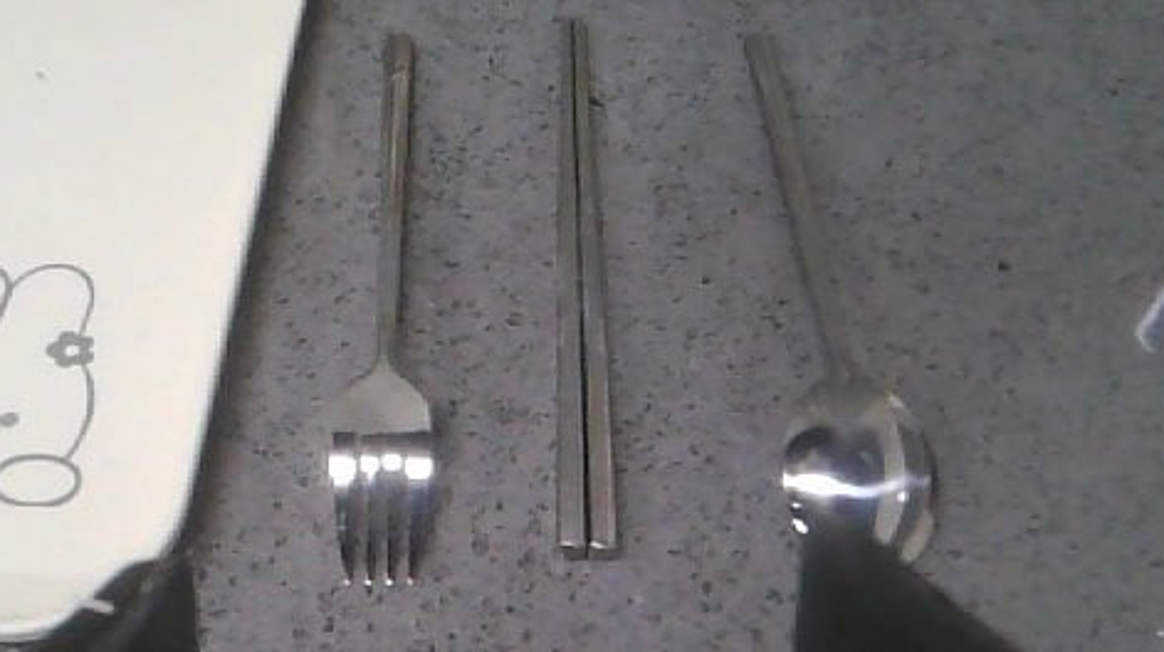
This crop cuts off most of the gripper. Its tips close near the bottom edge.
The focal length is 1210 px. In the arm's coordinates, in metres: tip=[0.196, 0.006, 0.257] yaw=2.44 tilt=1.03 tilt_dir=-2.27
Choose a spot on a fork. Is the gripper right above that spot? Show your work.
Fork: pixel (381, 433)
Going straight down, the gripper lands: below the picture
Offset right in the picture: about -0.031 m
Offset up in the picture: about 0.113 m
Picture right, in the arm's axes = (cos(yaw), sin(yaw)) = (cos(2.44), sin(2.44)) = (-0.764, 0.645)
Picture up, in the arm's axes = (-sin(yaw), cos(yaw)) = (-0.645, -0.764)
Move = offset right * picture right + offset up * picture up = -0.031 * (-0.764, 0.645) + 0.113 * (-0.645, -0.764) = (-0.049, -0.106) m
Goal = tip + move = (0.196, 0.006) + (-0.049, -0.106) = (0.147, -0.100) m
Length of the move = sqrt((-0.049)^2 + (-0.106)^2) = 0.117 m
Lined up (within 0.02 m)? 0.117 >= 0.02, so no
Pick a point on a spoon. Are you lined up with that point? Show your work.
Spoon: pixel (861, 465)
Going straight down, the gripper lands: below the picture
Offset right in the picture: about 0.085 m
Offset up in the picture: about 0.106 m
Picture right, in the arm's axes = (cos(yaw), sin(yaw)) = (cos(2.44), sin(2.44)) = (-0.764, 0.645)
Picture up, in the arm's axes = (-sin(yaw), cos(yaw)) = (-0.645, -0.764)
Move = offset right * picture right + offset up * picture up = 0.085 * (-0.764, 0.645) + 0.106 * (-0.645, -0.764) = (-0.133, -0.026) m
Goal = tip + move = (0.196, 0.006) + (-0.133, -0.026) = (0.063, -0.020) m
Length of the move = sqrt((-0.133)^2 + (-0.026)^2) = 0.136 m
Lined up (within 0.02 m)? 0.136 >= 0.02, so no
